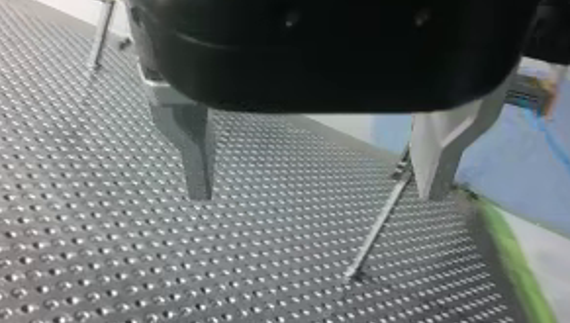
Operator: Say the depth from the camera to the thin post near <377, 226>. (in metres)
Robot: 0.534 m.
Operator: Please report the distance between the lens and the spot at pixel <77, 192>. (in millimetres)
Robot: 483 mm.
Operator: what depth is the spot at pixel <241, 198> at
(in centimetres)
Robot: 59.3 cm.
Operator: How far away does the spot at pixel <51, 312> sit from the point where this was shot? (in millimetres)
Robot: 360 mm.
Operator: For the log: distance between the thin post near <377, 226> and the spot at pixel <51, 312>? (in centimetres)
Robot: 28.6 cm.
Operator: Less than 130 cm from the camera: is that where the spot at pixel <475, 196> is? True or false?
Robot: True.
